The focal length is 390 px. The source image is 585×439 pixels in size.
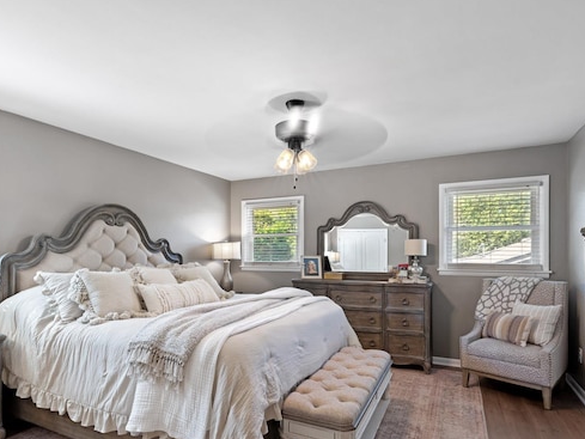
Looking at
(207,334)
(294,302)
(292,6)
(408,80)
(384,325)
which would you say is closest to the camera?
(292,6)

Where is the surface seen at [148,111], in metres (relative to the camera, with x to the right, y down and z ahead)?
(-1.17, -0.88, 3.12)

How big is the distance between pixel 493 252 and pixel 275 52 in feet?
11.6

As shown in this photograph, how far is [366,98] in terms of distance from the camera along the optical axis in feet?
9.56

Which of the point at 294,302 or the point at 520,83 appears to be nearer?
the point at 520,83

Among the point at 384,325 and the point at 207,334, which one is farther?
the point at 384,325

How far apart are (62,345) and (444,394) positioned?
10.6 ft

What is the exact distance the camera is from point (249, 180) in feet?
19.3

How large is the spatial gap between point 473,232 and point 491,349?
1.44 meters

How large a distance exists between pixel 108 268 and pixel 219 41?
8.43 ft

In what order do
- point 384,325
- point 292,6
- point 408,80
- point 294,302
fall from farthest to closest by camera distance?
point 384,325 > point 294,302 > point 408,80 > point 292,6

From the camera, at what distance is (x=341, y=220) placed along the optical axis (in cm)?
518

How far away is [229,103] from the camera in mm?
2949

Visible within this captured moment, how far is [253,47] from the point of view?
216 centimetres

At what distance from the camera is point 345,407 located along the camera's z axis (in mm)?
2067

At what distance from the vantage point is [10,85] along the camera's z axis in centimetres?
258

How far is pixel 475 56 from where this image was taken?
91.8 inches

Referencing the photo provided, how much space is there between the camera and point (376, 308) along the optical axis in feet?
14.8

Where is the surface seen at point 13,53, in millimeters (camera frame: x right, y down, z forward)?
(-1603, -955, 2167)

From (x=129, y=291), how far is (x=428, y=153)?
3.51 metres

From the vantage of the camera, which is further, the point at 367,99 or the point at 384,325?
the point at 384,325

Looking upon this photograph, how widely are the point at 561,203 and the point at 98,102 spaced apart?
4.53m

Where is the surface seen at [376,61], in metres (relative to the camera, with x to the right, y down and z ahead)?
(0.49, -0.94, 2.36)
